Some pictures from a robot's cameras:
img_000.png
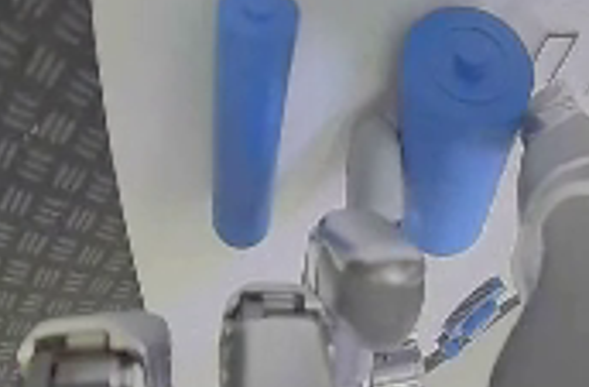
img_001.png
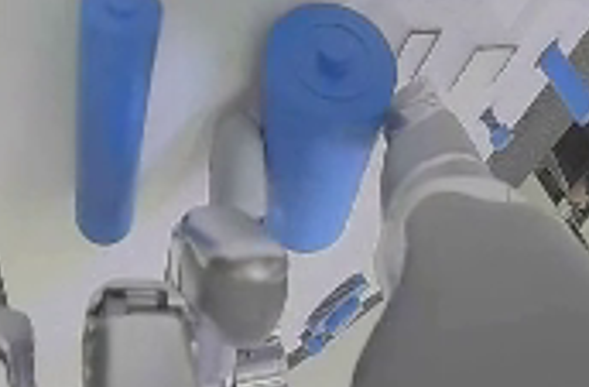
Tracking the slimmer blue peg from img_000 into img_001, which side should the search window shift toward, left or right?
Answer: left
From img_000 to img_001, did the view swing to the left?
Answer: no
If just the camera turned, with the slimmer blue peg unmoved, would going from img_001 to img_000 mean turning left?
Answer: yes
